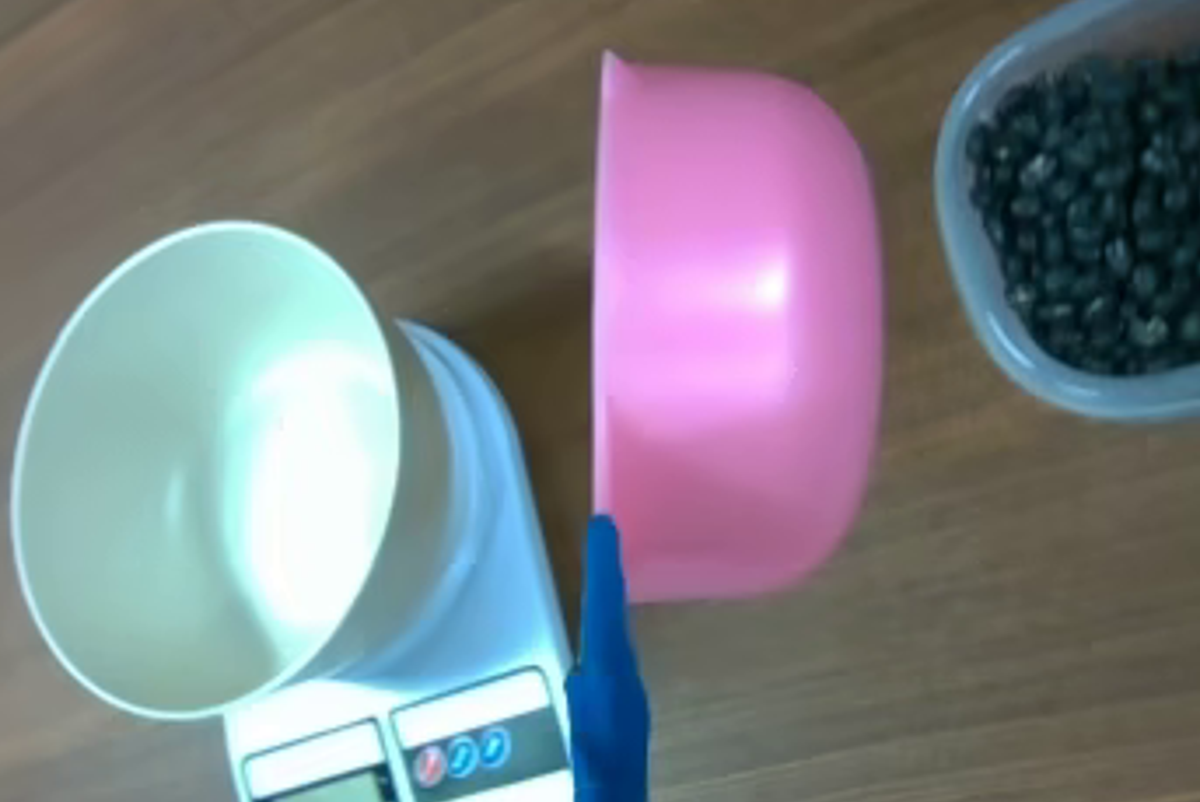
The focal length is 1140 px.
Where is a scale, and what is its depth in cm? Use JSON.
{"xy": [400, 761], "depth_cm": 42.5}
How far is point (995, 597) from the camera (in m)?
0.368
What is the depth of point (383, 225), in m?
0.486
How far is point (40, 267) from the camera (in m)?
0.569
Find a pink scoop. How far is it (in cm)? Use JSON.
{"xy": [739, 264], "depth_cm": 12.3}
